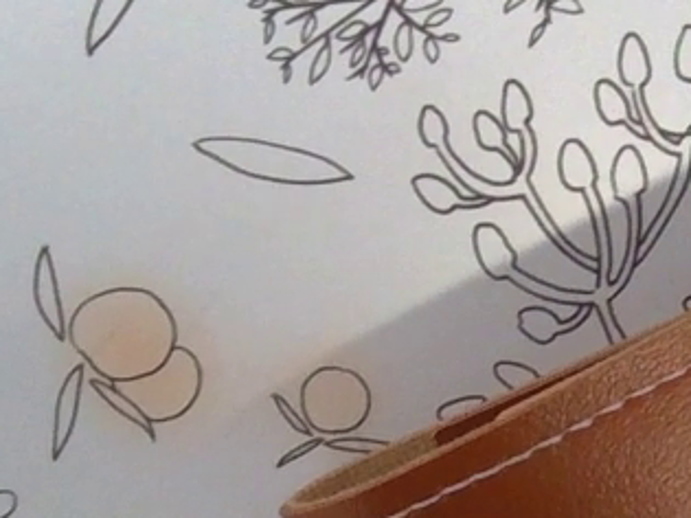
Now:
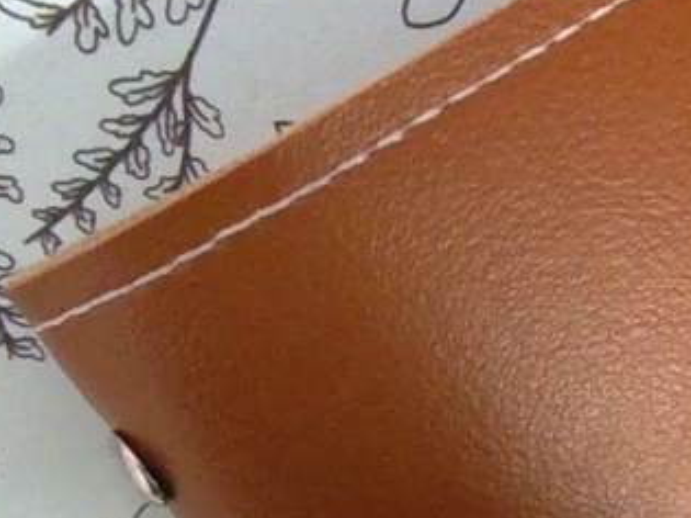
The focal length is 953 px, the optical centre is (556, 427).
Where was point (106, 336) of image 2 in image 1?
moved
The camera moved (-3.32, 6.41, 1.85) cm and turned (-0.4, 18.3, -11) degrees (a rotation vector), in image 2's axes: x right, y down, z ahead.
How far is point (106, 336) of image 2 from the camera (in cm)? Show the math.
Same point in image 1: it moved, so can't triangulate
Depth by eye ≈ 6.5 cm
